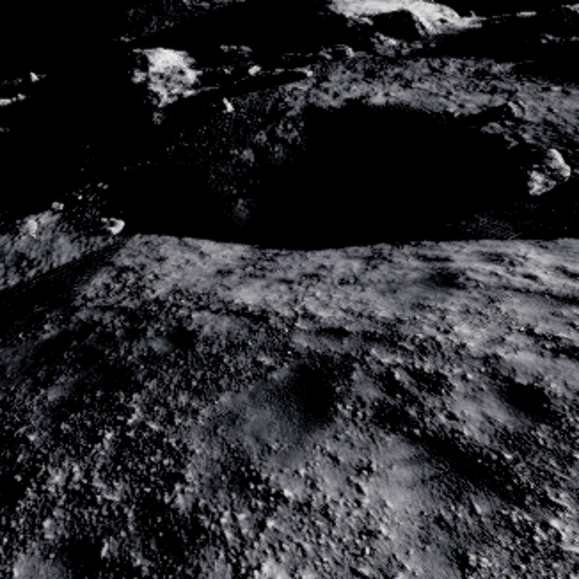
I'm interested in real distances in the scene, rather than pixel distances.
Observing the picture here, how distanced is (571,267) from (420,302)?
299 cm

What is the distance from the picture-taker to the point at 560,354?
246 inches

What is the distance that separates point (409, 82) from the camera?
25575 mm

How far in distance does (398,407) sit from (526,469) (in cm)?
118

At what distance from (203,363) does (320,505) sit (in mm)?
2884

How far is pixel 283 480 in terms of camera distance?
4.47 metres

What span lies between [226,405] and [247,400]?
227 millimetres

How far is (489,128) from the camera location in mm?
18309

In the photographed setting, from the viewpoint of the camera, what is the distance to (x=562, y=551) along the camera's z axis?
3910 millimetres

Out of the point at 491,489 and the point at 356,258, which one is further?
the point at 356,258

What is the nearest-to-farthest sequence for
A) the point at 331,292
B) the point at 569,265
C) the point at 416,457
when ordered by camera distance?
the point at 416,457 < the point at 331,292 < the point at 569,265

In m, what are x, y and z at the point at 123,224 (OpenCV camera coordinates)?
(-4.98, -1.88, 16.70)

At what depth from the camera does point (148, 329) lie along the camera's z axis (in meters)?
7.97

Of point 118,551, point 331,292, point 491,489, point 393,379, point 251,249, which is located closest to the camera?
point 118,551

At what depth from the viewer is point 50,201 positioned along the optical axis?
19160 mm

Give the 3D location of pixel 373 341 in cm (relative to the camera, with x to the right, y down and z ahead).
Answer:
(92, 64, 671)

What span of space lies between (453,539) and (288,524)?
113cm

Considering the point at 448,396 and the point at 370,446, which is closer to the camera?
the point at 370,446

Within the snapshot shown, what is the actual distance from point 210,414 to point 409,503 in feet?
7.03

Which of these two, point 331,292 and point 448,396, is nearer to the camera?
point 448,396

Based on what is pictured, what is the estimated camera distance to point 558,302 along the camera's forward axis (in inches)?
312

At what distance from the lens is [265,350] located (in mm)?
6825

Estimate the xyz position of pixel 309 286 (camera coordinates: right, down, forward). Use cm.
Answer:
(27, 1, 953)
